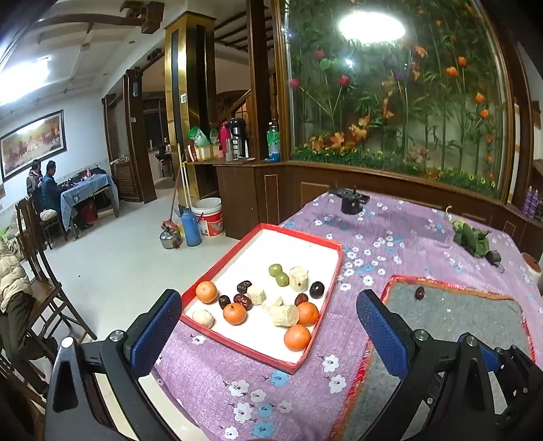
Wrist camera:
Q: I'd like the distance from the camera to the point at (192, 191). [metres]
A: 2.15 m
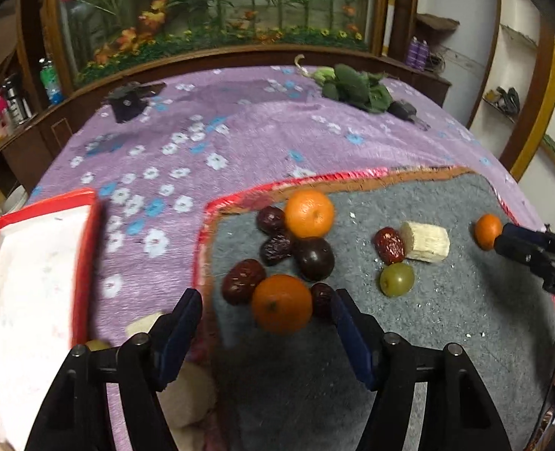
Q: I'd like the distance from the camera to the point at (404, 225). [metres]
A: 0.16 m
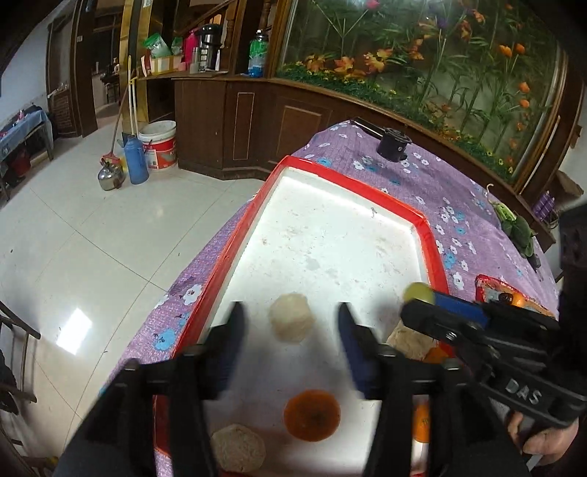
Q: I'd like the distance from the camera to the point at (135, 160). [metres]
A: 1.21 m
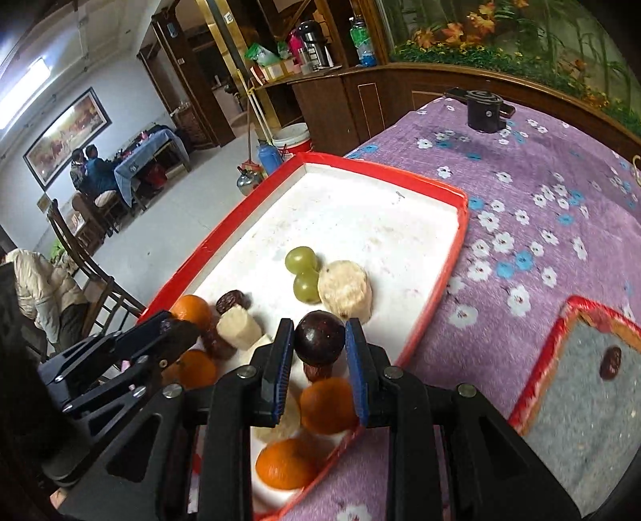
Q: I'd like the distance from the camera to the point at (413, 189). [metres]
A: 0.22 m
